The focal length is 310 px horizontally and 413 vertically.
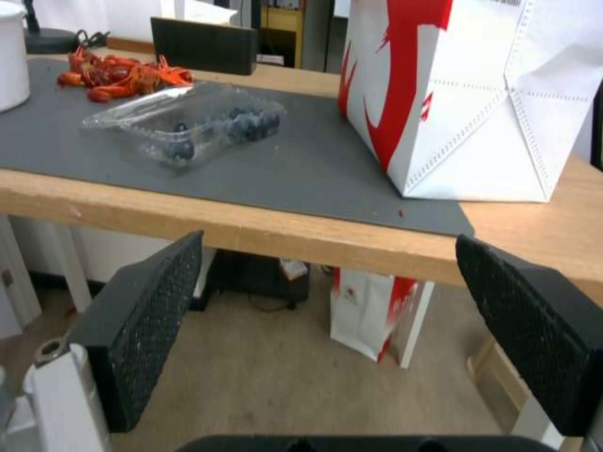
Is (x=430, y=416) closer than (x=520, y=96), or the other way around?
(x=520, y=96)

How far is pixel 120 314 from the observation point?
0.071m

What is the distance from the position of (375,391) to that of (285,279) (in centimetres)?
49.4

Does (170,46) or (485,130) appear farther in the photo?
(170,46)

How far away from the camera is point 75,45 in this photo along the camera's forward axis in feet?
2.419

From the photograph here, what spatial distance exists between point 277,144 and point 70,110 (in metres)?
0.310

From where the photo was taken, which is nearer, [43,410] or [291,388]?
[43,410]

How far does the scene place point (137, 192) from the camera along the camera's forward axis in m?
0.303

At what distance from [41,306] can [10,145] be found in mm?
1156

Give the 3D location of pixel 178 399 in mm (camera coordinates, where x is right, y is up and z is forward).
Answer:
(-414, -426, 1020)

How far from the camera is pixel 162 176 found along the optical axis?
12.89 inches

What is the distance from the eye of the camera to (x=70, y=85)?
0.527 m

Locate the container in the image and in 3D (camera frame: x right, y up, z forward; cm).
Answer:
(207, 129), at (-10.8, 8.8, 34.8)

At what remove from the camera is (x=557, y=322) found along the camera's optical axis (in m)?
0.075

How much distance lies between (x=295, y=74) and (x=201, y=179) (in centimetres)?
55.0

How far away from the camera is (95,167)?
1.076 ft

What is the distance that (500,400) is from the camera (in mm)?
1121

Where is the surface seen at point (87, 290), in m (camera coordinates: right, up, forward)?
(-0.857, -0.178, 1.208)
